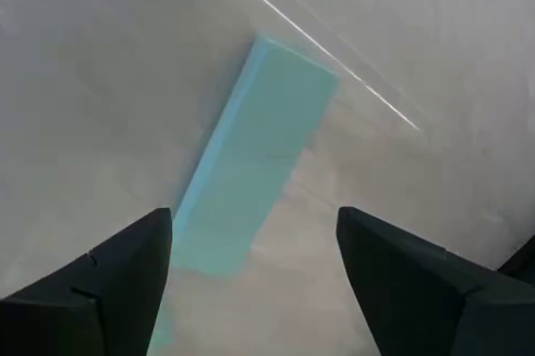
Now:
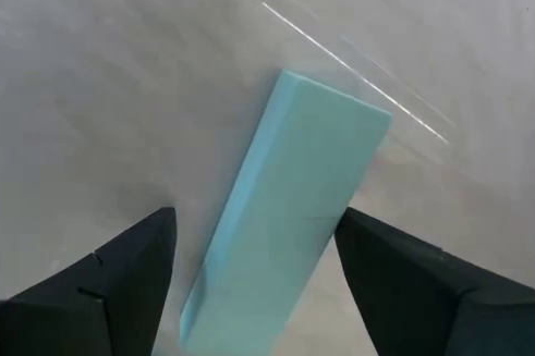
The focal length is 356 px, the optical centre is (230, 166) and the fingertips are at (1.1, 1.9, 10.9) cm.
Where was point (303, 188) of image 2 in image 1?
[269, 134]
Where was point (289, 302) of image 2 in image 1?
[255, 223]
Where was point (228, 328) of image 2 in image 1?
[205, 243]
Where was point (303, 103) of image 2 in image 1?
[271, 64]
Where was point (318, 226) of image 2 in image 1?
[281, 163]
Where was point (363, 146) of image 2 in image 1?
[317, 104]
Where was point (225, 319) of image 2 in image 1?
[203, 236]
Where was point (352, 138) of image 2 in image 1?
[309, 94]
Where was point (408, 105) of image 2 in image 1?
[357, 70]
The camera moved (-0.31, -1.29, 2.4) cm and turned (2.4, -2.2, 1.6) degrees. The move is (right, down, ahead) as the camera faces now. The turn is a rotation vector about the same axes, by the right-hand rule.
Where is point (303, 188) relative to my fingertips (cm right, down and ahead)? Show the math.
In image 1: (269, 134)
Lens distortion: small
Without the rotation = (269, 134) rotated by (-2.4, 2.2, -1.6) degrees = (282, 148)
Disparity in y = 148 - 188 = -40 px
Pixels from centre = 148 - 166 = -18 px
Depth = (focal length * move down - pixels from centre * move ahead) / disparity = (356 * (-1.29) - (-18) * 2.4) / (-40) = (-459.24 - (-43.2)) / (-40) = -416.04 / (-40) = 10.4 cm
Right of the camera = (x - centre x) * depth / focal length = (303 - 230) * 10.4 / 356 = 2.1 cm
Down from the camera = (y - centre y) * depth / focal length = (188 - 166) * 10.4 / 356 = 0.6 cm
Offset = (right, down, depth) - fingertips = (2.1, 0.6, 10.4) - (1.1, 1.9, 10.9) = (1.0, -1.3, -0.5) cm
Would the fingertips close on that exact spot? maybe
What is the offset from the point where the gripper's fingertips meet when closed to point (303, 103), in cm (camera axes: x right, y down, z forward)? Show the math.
In image 1: (271, 64)
Lens distortion: small
Without the rotation = (271, 64) rotated by (-2.4, 2.2, -1.6) degrees = (282, 78)
Disparity in y = 78 - 103 = -25 px
Pixels from centre = 78 - 166 = -88 px
Depth = (focal length * move down - pixels from centre * move ahead) / disparity = (356 * (-1.29) - (-88) * 2.4) / (-25) = (-459.24 - (-211.2)) / (-25) = -248.04 / (-25) = 9.9 cm
Right of the camera = (x - centre x) * depth / focal length = (303 - 230) * 9.9 / 356 = 2.0 cm
Down from the camera = (y - centre y) * depth / focal length = (103 - 166) * 9.9 / 356 = -1.8 cm
Offset = (right, down, depth) - fingertips = (2.0, -1.8, 9.9) - (1.1, 1.9, 10.9) = (0.9, -3.7, -1.0) cm
Would the fingertips close on that exact spot? no
